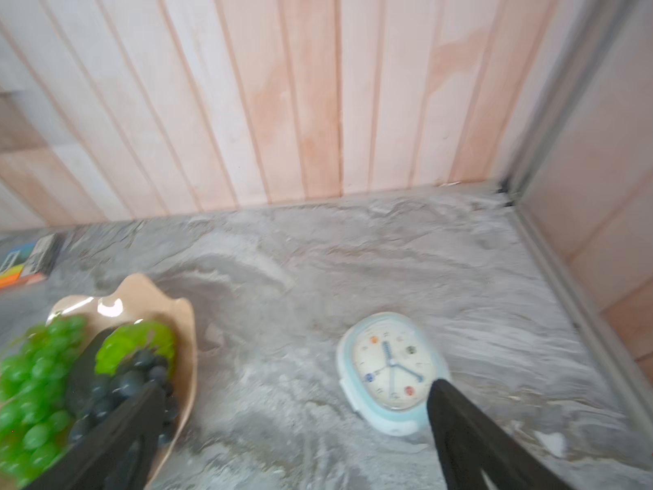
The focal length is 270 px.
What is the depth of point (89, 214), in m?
0.574
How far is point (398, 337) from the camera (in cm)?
29.4
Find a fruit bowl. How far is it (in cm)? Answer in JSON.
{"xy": [136, 301], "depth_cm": 36.6}
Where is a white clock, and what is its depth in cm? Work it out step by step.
Location: (389, 364)
Edges: (352, 406), (429, 343)
Size in the image = √((429 − 352)² + (406 − 343)²) = 99 px
Physical size ≈ 10.0 cm
Depth = focal length × physical size / size in the image = 270 × 10.0 / 99 = 27.3 cm
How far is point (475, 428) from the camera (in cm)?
7.5
